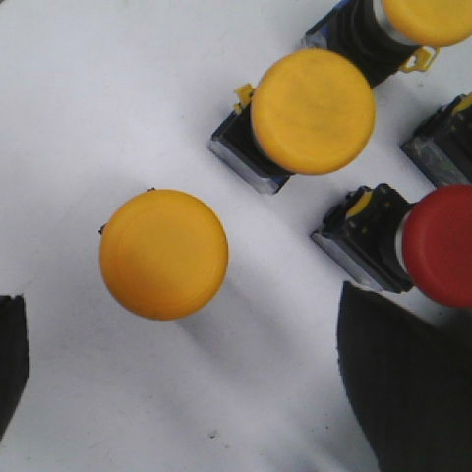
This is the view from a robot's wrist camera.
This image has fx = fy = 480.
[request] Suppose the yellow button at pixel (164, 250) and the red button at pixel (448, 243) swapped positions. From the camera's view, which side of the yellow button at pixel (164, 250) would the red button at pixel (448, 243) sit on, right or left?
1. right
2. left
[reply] 2.
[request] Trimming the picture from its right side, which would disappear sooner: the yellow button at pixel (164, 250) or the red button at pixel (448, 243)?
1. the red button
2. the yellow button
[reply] 1.
